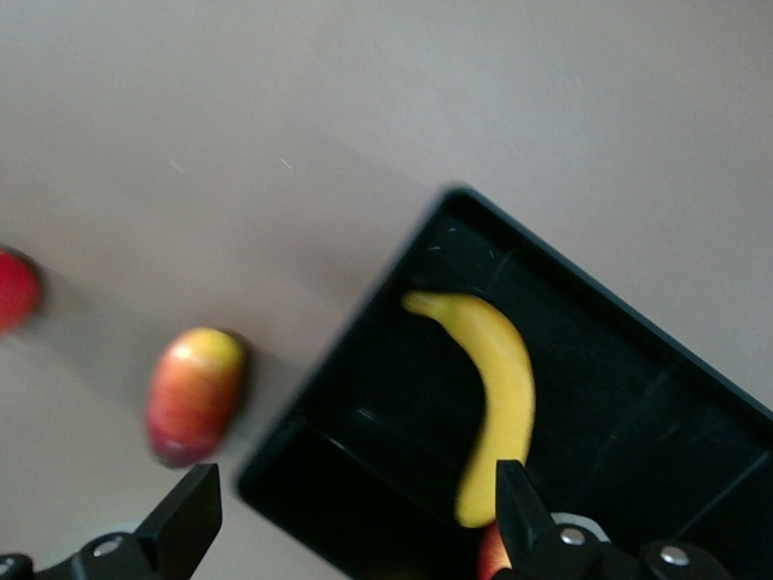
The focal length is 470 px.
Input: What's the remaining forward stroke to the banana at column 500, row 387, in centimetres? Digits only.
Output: 16.2
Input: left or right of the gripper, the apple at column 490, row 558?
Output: right
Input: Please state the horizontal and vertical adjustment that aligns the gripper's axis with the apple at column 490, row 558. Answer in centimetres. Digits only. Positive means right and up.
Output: (8.5, -14.9)
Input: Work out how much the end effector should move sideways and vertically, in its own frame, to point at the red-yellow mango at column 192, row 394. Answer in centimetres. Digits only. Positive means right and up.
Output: (-13.7, -2.8)
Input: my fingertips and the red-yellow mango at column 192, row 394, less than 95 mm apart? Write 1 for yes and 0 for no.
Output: 0
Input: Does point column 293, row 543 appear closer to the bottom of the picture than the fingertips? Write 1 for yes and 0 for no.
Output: 1
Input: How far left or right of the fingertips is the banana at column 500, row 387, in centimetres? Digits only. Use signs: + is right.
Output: 8.7
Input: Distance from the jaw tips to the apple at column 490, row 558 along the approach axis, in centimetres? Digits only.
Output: 16.9
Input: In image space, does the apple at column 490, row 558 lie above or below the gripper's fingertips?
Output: below
